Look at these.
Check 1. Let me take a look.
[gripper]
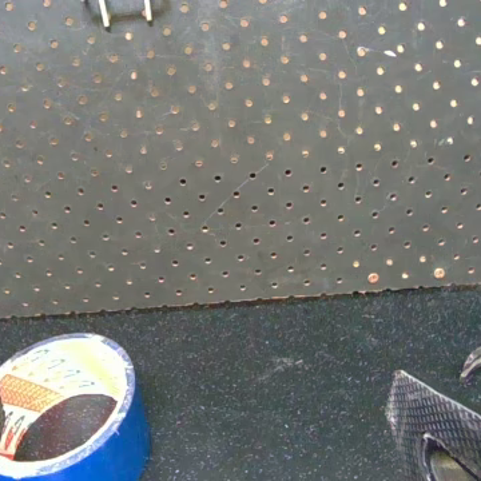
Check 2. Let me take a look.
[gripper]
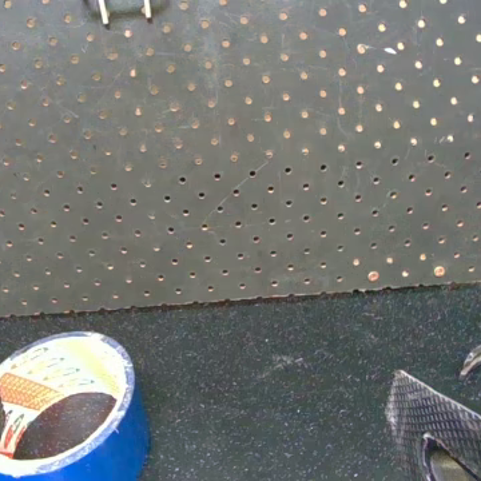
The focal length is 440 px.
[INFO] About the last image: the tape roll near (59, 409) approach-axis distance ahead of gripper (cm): 12.1
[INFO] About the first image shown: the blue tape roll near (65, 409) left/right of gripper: left
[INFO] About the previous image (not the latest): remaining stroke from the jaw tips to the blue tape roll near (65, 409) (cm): 12.2
